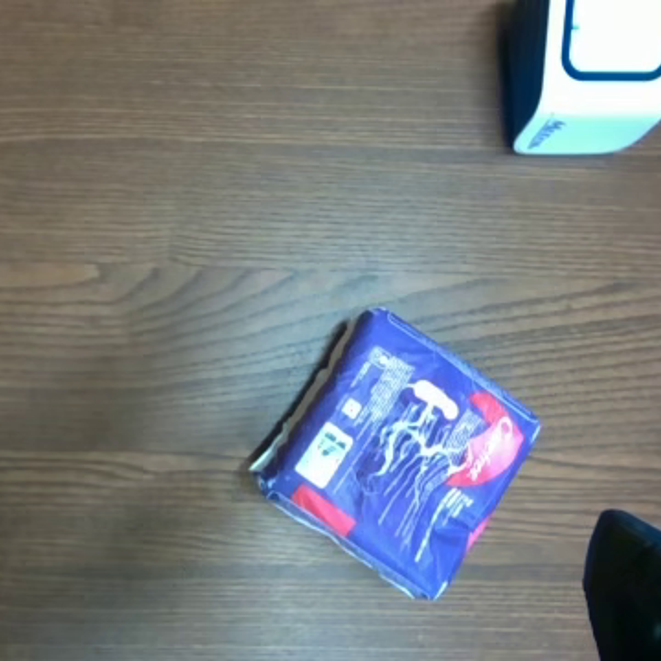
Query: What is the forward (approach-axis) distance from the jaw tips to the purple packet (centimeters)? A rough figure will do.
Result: 20 centimeters
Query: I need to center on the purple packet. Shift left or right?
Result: right
